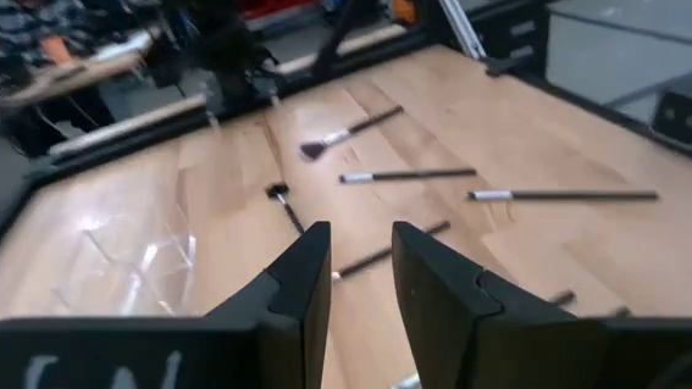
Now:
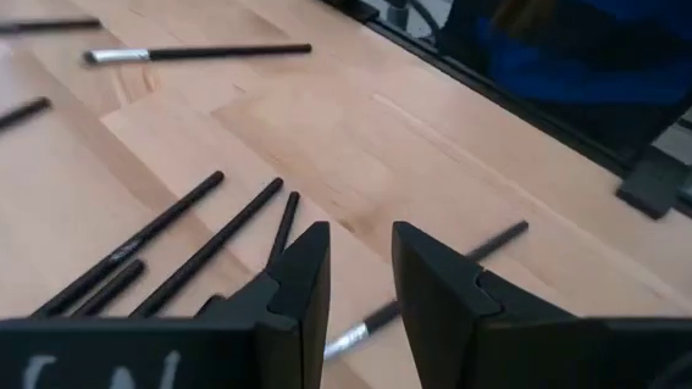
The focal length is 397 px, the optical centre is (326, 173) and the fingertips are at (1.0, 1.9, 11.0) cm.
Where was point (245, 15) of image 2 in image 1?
[592, 164]
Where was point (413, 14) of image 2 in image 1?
out of view
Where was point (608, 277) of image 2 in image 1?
out of view
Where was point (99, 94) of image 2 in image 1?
[478, 221]
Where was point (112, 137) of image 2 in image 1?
[488, 251]
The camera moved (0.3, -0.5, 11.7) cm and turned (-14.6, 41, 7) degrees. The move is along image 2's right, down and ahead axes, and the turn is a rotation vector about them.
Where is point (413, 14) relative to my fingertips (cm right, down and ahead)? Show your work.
Same point in image 1: out of view, so can't triangulate
Estimated depth ≈ 29.4 cm
Right of the camera = (x - centre x) × depth / focal length = (413 - 326) × 29.4 / 397 = 6.4 cm
Down from the camera = (y - centre y) × depth / focal length = (14 - 173) × 29.4 / 397 = -11.8 cm
Offset = (right, down, depth) - fingertips = (6.4, -11.8, 29.4) - (1.0, 1.9, 11.0) = (5.4, -13.7, 18.4) cm
Between the fingers? no
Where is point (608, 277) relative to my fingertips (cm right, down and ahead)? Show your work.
Same point in image 1: out of view, so can't triangulate
Estimated depth ≈ 19.2 cm
Right of the camera ≈ 13.8 cm
Down from the camera ≈ 5.1 cm
Offset = (right, down, depth) - fingertips = (13.8, 5.1, 19.2) - (1.0, 1.9, 11.0) = (12.8, 3.2, 8.2) cm
Between the fingers? no
